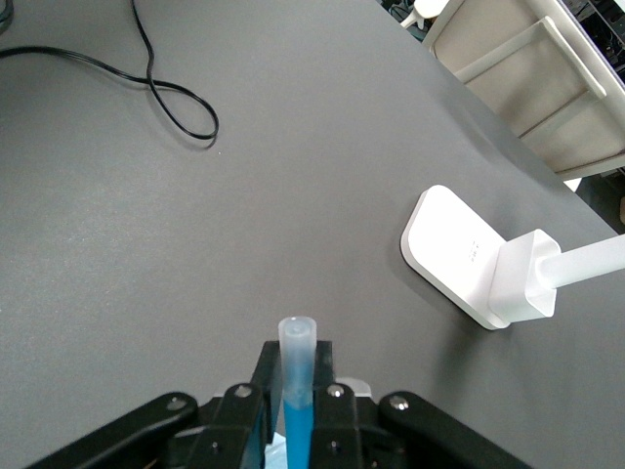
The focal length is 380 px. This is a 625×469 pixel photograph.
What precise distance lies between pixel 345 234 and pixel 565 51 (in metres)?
0.505

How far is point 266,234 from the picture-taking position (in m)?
0.350

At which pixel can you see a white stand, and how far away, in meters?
(479, 258), 0.449 meters

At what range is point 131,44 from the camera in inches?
13.82

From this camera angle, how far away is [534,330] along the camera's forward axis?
0.481 meters

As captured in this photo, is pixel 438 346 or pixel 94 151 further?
pixel 438 346

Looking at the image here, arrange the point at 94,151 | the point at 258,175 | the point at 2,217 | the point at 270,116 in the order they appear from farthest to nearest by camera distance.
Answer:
the point at 270,116 → the point at 258,175 → the point at 94,151 → the point at 2,217

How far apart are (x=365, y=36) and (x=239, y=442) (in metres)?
0.543

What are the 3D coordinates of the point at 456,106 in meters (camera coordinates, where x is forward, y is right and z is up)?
(0.562, 0.211, 0.193)

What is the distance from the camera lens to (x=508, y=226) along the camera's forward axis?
0.527m

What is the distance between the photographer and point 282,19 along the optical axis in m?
0.455

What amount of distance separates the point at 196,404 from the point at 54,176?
0.255 m

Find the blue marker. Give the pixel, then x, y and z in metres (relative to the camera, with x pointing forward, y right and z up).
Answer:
(296,385), at (0.147, -0.007, -0.058)

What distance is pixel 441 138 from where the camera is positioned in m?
0.522

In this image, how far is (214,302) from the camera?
1.012 feet

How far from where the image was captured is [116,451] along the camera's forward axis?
0.300ft

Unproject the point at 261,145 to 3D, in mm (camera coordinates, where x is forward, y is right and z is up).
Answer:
(381, -54, 92)

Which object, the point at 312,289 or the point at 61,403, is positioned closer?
the point at 61,403

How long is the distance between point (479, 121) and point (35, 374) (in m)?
0.611
